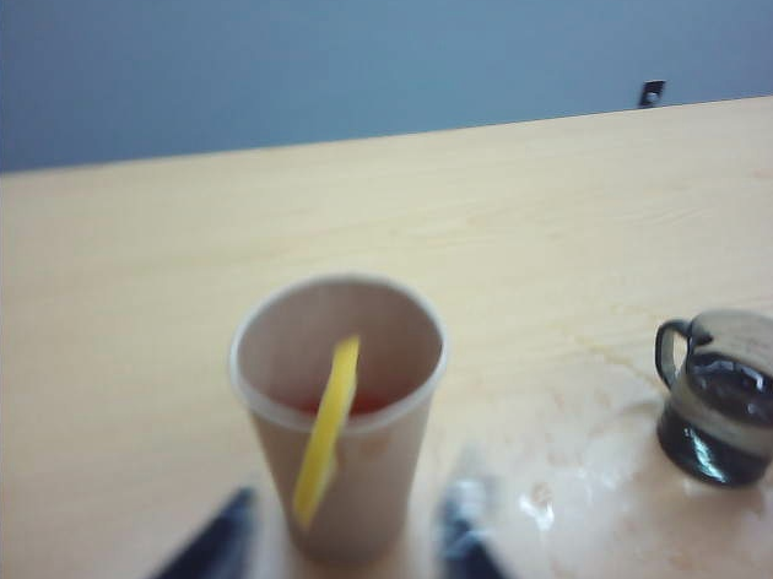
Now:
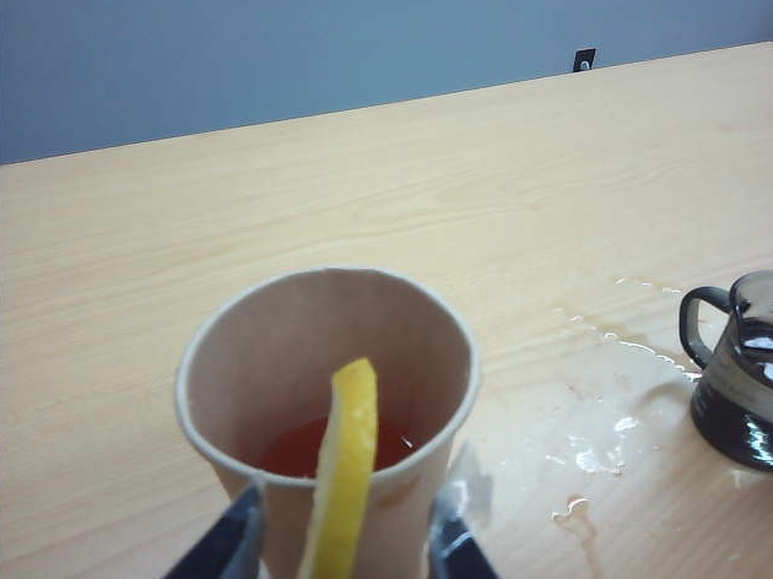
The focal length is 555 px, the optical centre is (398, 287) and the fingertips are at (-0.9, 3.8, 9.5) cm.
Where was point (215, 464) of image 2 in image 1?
[249, 411]
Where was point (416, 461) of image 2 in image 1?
[387, 419]
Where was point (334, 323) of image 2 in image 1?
[350, 319]
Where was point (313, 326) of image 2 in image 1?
[333, 321]
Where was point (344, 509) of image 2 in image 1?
[324, 437]
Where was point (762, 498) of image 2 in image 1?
[706, 506]
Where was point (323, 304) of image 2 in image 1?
[342, 305]
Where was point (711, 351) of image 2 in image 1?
[675, 375]
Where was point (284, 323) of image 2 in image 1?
[311, 316]
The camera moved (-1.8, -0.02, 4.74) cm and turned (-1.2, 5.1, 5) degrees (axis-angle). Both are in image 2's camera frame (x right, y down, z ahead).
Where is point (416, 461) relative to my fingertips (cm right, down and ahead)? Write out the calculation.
Match in image 1: (387, 419)
Lens distortion: small
Without the rotation = (387, 419) rotated by (1.2, -5.1, -5) degrees = (349, 410)
Parallax in x = 349 - 416 = -67 px
Pixels from centre = 349 - 398 = -49 px
Depth = (focal length * move right - pixels from centre * move ahead) / parallax = (555 * (-1.8) - (-49) * 4.74) / (-67) = (-999 - (-232.26)) / (-67) = -766.74 / (-67) = 11.4 cm
Right of the camera = (x - centre x) * depth / focal length = (416 - 398) * 11.4 / 555 = 0.4 cm
Down from the camera = (y - centre y) * depth / focal length = (461 - 287) * 11.4 / 555 = 3.6 cm
Offset = (right, down, depth) - fingertips = (0.4, 3.6, 11.4) - (-0.9, 3.8, 9.5) = (1.3, -0.2, 1.9) cm
Between the fingers? no
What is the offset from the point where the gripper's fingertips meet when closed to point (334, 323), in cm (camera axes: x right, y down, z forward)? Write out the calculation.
Match in image 1: (350, 319)
Lens distortion: small
Without the rotation = (350, 319) rotated by (1.2, -5.1, -5) degrees = (302, 314)
Parallax in x = 302 - 334 = -32 px
Pixels from centre = 302 - 398 = -96 px
Depth = (focal length * move right - pixels from centre * move ahead) / parallax = (555 * (-1.8) - (-96) * 4.74) / (-32) = (-999 - (-455.04)) / (-32) = -543.96 / (-32) = 17.0 cm
Right of the camera = (x - centre x) * depth / focal length = (334 - 398) * 17.0 / 555 = -2.0 cm
Down from the camera = (y - centre y) * depth / focal length = (323 - 287) * 17.0 / 555 = 1.1 cm
Offset = (right, down, depth) - fingertips = (-2.0, 1.1, 17.0) - (-0.9, 3.8, 9.5) = (-1.1, -2.7, 7.5) cm
Between the fingers? no
